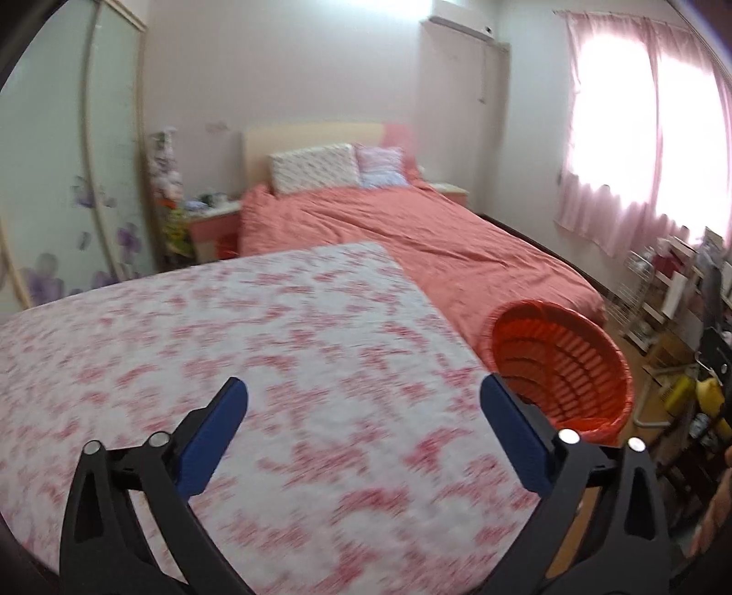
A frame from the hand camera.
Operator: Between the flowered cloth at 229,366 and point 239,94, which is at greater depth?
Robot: Point 239,94
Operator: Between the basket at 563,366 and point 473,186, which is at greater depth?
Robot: Point 473,186
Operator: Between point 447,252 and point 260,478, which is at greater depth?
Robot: Point 447,252
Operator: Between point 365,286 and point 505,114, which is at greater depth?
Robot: Point 505,114
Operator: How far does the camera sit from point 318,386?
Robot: 11.4 in
